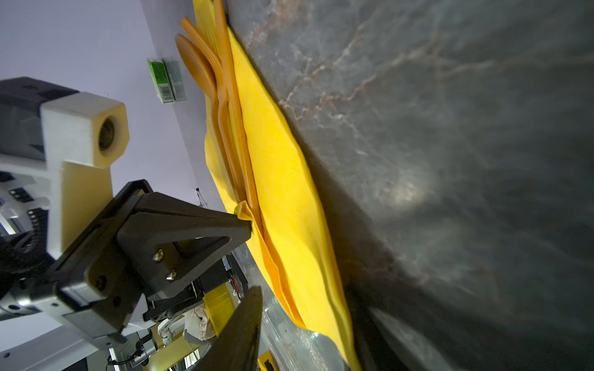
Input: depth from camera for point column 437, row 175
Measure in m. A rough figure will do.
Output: Approximately 0.05 meters.
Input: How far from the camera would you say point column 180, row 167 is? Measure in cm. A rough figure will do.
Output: Approximately 63 centimeters.
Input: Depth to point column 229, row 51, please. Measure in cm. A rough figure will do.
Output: Approximately 12 centimeters.
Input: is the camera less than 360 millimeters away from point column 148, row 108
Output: No.
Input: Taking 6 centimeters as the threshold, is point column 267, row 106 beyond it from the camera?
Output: Yes.
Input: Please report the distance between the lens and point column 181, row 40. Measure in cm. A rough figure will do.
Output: Approximately 14 centimeters.
